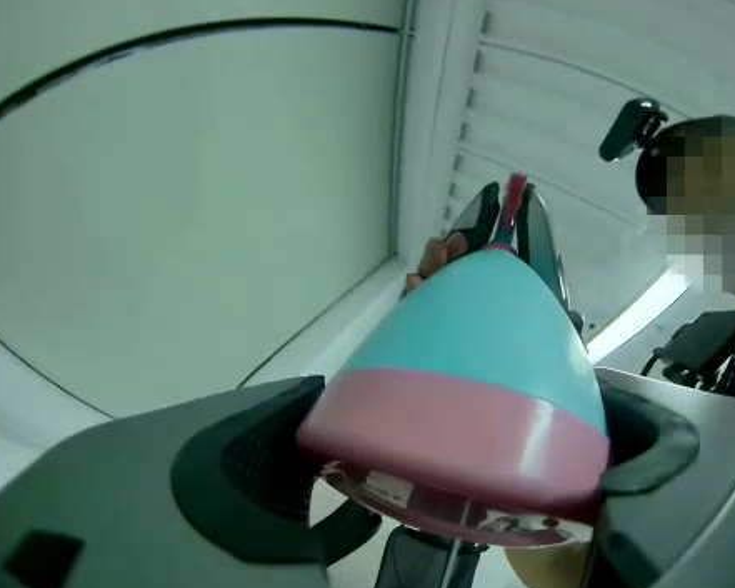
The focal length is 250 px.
Q1. Checking: how far is the surface at (304, 302) from my camera right now?
(A) 180.0 cm
(B) 94.0 cm
A1. A

Q2. Which is more close to camera, the surface at (602, 310) or the surface at (547, 90)?
(A) the surface at (547, 90)
(B) the surface at (602, 310)
A2. A

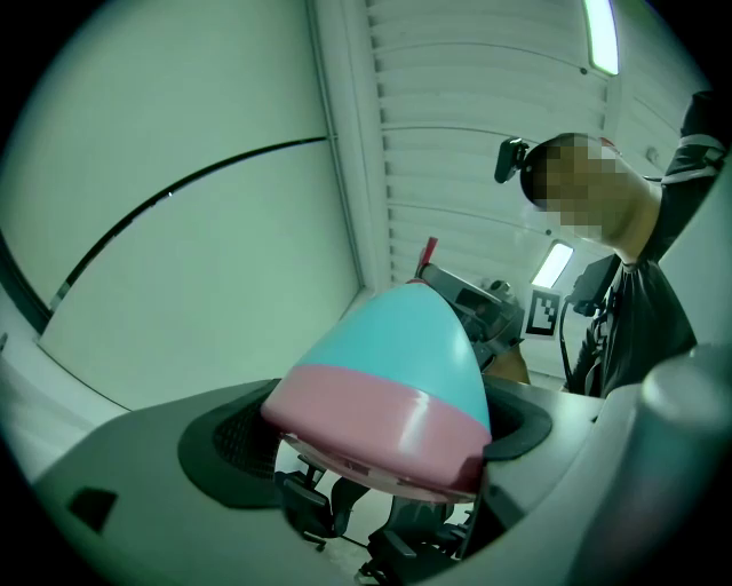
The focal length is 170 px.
Q3. Checking: how far is the surface at (342, 242) from my camera right now?
(A) 84.4 cm
(B) 177.4 cm
A3. B

Q4. Which is more close to camera, the surface at (296, 327) or the surface at (359, 240)?
(A) the surface at (296, 327)
(B) the surface at (359, 240)
A4. A

